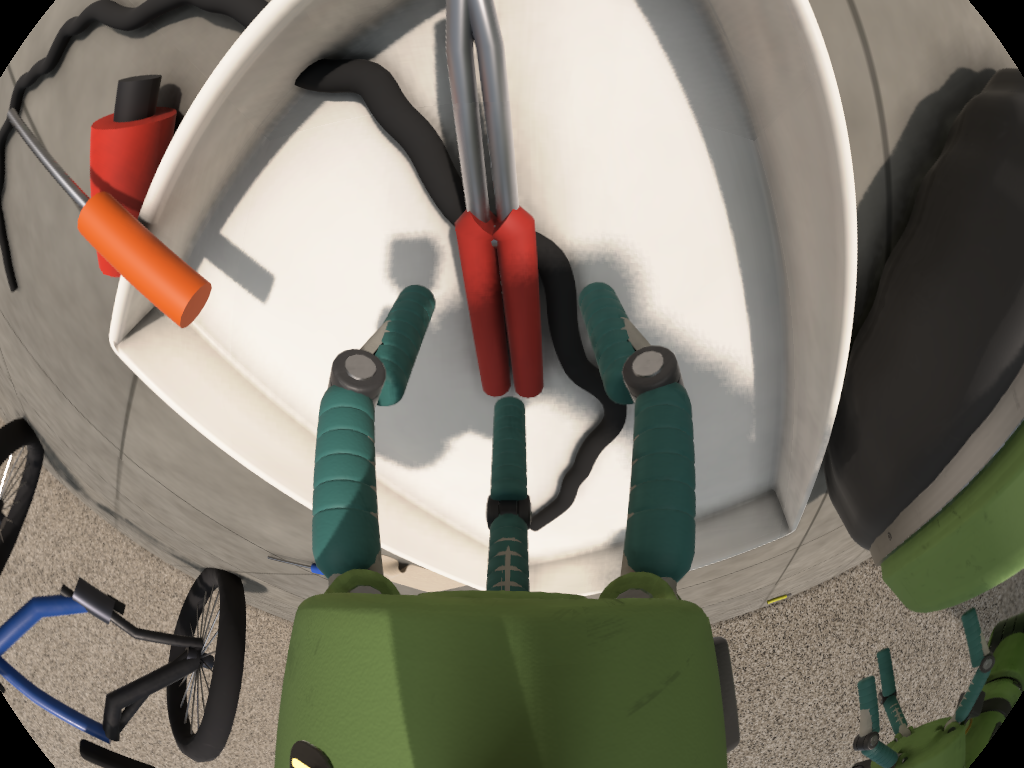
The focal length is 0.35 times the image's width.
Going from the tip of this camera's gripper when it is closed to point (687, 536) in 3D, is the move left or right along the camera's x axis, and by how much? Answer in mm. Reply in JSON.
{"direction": "right", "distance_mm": 33}

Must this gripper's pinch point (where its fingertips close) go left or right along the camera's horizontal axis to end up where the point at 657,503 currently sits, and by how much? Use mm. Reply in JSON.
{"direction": "right", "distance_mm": 28}

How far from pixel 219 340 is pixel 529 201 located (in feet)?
0.783

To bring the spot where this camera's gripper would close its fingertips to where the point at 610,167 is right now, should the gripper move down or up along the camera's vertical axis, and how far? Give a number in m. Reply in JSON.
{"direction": "up", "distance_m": 0.088}

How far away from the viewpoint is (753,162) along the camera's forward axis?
4.97 inches

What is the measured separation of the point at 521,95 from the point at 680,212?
0.094 meters

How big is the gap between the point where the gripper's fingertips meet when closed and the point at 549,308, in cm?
6.1

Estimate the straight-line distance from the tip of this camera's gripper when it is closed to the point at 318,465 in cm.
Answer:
8.0

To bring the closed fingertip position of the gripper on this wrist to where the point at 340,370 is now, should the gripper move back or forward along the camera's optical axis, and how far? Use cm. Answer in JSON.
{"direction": "back", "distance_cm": 5.2}

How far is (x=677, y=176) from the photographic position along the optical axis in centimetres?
13.8

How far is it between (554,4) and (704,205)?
0.389 ft

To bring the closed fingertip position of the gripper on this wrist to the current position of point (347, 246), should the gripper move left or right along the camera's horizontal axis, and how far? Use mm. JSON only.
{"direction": "left", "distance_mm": 85}

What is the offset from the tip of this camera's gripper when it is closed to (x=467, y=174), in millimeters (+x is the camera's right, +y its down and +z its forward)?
(-14, -65, -16)

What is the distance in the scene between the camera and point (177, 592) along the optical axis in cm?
153.9

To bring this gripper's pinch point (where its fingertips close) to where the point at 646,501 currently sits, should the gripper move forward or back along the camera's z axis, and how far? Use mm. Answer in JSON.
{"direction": "back", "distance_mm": 69}

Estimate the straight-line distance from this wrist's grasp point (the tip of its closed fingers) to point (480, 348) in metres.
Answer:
0.057

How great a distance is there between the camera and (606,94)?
4.52 inches

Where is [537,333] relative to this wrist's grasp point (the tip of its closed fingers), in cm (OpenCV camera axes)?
(1.4, -1.5, 4.6)

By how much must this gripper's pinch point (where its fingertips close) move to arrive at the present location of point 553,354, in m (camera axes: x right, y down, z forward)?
(0.027, -0.008, 0.086)

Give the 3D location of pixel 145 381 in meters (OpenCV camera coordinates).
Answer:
(-0.243, -0.002, 0.150)
